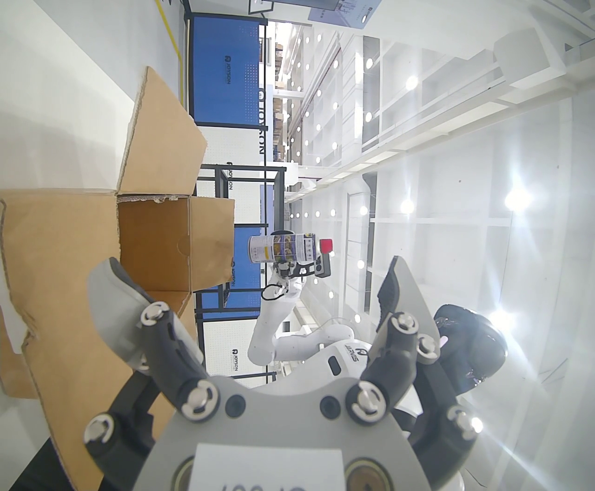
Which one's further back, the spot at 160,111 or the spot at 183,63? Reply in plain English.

The spot at 183,63 is the farther one.

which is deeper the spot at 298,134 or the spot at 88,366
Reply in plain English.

The spot at 298,134 is farther.

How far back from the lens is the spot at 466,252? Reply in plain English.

3.79 m, roughly.

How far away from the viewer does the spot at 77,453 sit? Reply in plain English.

Looks like 0.13 m.

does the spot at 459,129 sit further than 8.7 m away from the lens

No

